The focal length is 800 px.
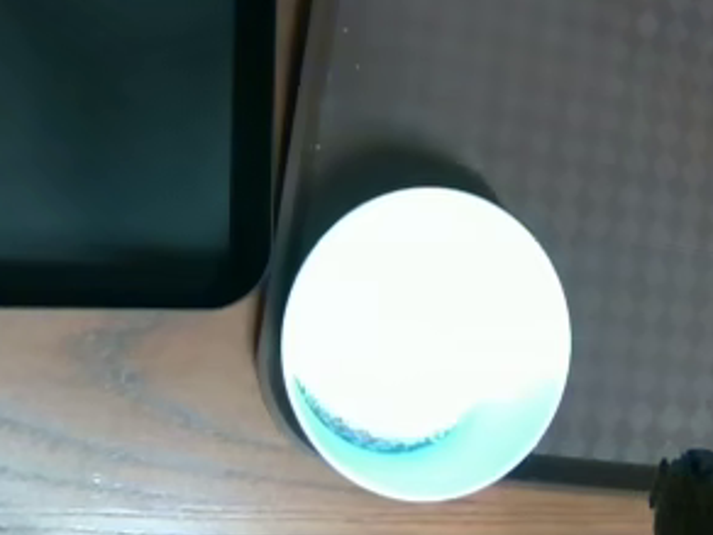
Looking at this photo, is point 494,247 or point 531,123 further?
point 531,123

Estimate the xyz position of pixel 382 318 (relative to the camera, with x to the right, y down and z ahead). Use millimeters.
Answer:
(10, 21, 342)

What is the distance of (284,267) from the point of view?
0.34 m

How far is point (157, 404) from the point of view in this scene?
0.32 meters

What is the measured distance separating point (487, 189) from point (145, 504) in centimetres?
20.2

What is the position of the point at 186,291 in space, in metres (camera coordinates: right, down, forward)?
(-0.070, 0.010, 0.325)

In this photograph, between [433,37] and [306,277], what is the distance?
0.435 ft

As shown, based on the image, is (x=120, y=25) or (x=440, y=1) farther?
(x=440, y=1)

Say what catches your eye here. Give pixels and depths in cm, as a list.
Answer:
- mint bowl [430, 340]: 34.8 cm

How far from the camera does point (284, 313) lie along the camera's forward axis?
30.4 cm

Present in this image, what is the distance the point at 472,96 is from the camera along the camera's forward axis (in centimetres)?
36.8

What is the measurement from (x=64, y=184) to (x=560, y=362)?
211 mm

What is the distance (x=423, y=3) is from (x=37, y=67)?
173mm

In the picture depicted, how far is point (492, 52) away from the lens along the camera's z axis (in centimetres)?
37.1

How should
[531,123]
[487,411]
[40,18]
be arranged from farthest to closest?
[531,123], [487,411], [40,18]

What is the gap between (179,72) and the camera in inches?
12.82

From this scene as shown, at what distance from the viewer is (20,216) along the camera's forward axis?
306 millimetres

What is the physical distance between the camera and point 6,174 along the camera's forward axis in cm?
30.4
